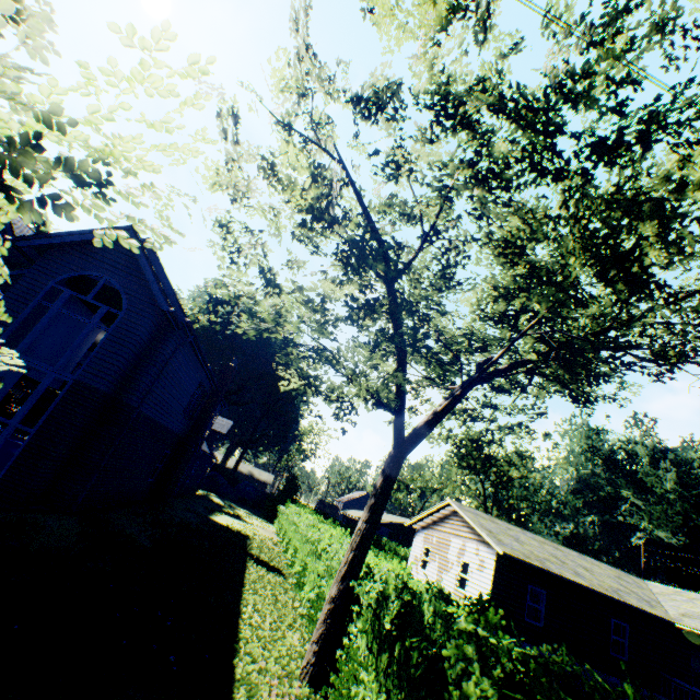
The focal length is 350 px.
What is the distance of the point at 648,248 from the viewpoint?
193 inches

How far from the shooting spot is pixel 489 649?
395cm

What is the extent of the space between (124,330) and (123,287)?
1638 millimetres

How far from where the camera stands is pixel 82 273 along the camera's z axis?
11828 mm

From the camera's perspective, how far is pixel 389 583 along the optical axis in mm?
6727

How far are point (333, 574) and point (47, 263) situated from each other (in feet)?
44.4

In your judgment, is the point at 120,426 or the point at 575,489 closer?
the point at 120,426

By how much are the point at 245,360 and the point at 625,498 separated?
221 ft

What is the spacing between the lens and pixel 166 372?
13688 millimetres

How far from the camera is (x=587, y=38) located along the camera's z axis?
3.51m

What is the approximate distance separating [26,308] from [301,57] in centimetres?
1099

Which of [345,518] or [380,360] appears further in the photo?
[345,518]

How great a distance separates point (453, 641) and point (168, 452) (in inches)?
711

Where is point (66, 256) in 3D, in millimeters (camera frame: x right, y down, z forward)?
(-9649, -3179, 11898)

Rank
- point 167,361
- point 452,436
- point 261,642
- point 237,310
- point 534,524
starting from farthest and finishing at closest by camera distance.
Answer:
point 534,524
point 237,310
point 452,436
point 167,361
point 261,642

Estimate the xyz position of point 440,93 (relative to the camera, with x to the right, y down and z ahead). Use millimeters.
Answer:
(1635, -4649, 6344)

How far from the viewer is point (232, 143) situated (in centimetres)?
763

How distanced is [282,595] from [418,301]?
10.7 m

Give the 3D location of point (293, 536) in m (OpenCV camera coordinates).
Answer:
(-3.06, 10.12, 18.98)

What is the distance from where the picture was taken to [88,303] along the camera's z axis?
14.9 metres

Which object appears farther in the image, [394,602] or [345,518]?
[345,518]

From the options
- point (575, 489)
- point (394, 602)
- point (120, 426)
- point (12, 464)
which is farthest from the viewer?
point (575, 489)

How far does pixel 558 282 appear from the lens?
344 inches
